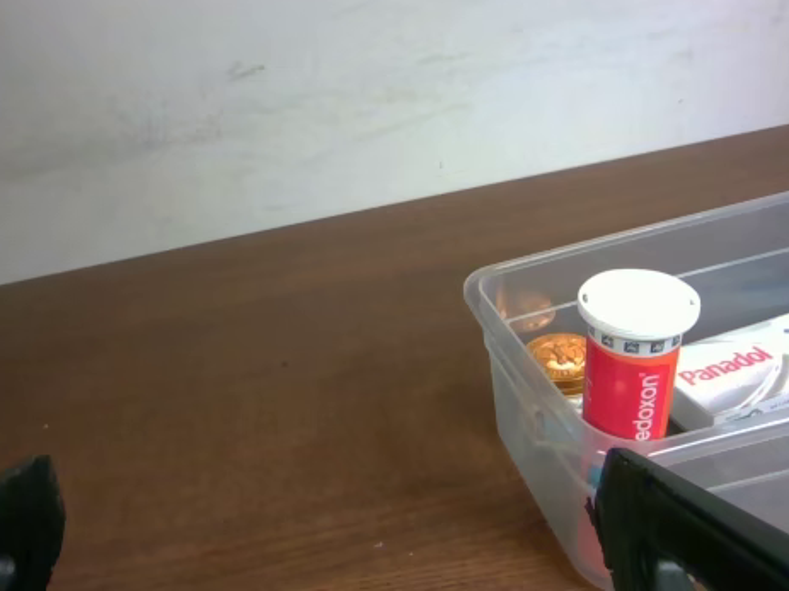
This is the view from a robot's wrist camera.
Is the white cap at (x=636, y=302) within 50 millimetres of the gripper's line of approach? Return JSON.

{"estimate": false}

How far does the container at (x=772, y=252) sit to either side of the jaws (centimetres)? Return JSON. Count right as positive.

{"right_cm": 24.2}

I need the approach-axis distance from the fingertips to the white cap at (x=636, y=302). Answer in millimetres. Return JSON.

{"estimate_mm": 83}

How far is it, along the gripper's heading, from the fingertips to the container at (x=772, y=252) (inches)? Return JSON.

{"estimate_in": 8.2}

